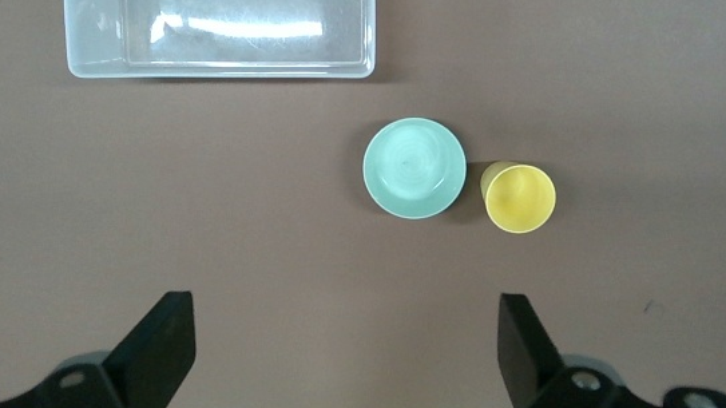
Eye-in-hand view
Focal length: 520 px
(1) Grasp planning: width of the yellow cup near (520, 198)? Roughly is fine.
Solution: 8 cm.
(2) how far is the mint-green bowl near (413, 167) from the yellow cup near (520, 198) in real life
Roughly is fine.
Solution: 13 cm.
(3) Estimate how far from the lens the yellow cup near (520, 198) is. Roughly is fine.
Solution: 59 cm.
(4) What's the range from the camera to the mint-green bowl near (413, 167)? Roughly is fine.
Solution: 65 cm.
